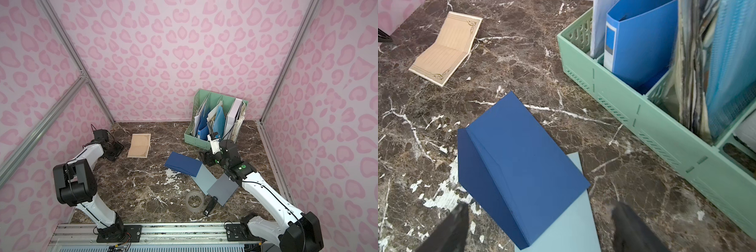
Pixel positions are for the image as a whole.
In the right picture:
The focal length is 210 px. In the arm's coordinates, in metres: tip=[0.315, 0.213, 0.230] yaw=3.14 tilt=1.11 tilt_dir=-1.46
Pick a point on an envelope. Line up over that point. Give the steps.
Envelope: at (521, 166)
Where the gripper would land: (577, 243)
Error right in the picture ≈ -0.078 m
Error up in the picture ≈ 0.094 m
Picture right, in the arm's axes = (cos(yaw), sin(yaw)) = (cos(3.14), sin(3.14)) = (-1.000, 0.002)
Picture up, in the arm's axes = (-sin(yaw), cos(yaw)) = (-0.002, -1.000)
Move = error right × picture right + error up × picture up = -0.078 × (-1.000, 0.002) + 0.094 × (-0.002, -1.000) = (0.078, -0.094) m
Goal = tip + move = (0.315, 0.213) + (0.078, -0.094) = (0.393, 0.119) m
Distance to move = √(0.078² + (-0.094)²) = 0.122 m
Lined up before the move (within 0.02 m)? 0.122 ≥ 0.02, so no
